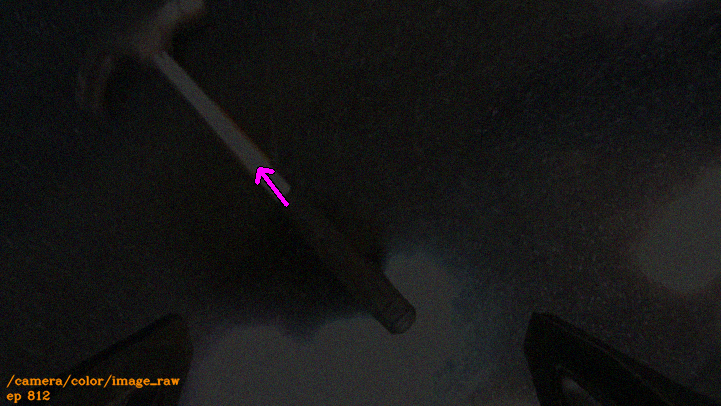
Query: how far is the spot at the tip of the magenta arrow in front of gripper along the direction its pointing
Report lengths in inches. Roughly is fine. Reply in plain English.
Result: Looking down the gripper's axis, the fingertips are behind the spot at the tip of the magenta arrow by 3 inches.
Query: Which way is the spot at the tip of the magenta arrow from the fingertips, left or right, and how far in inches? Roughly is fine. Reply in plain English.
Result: The lateral shift required before the jaws line up with the spot at the tip of the magenta arrow is 2 inches left.
